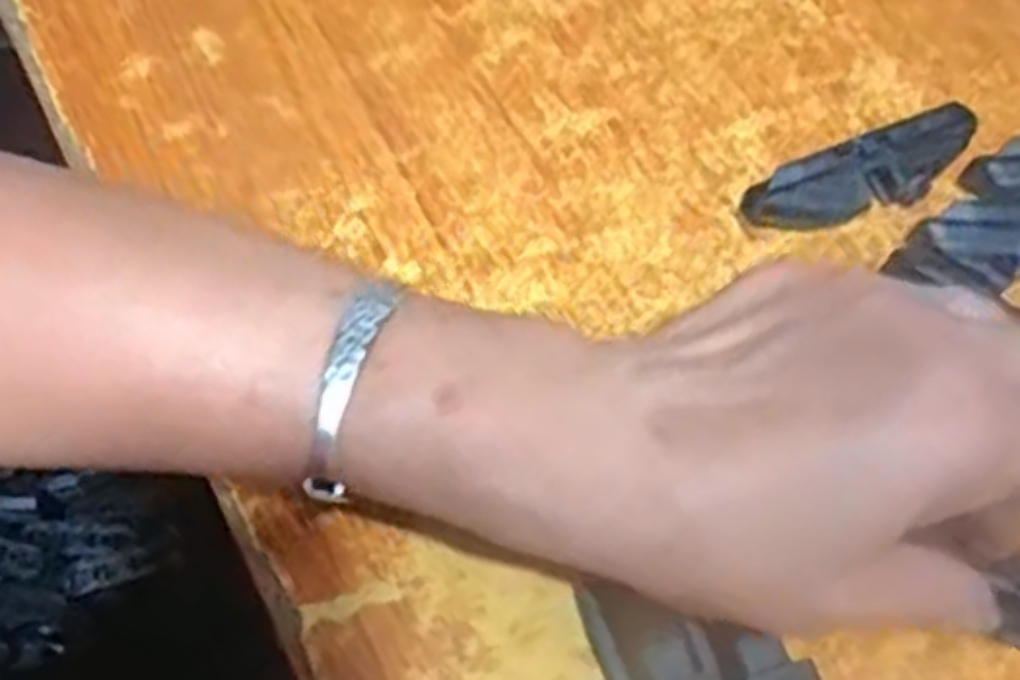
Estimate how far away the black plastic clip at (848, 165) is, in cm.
34.6
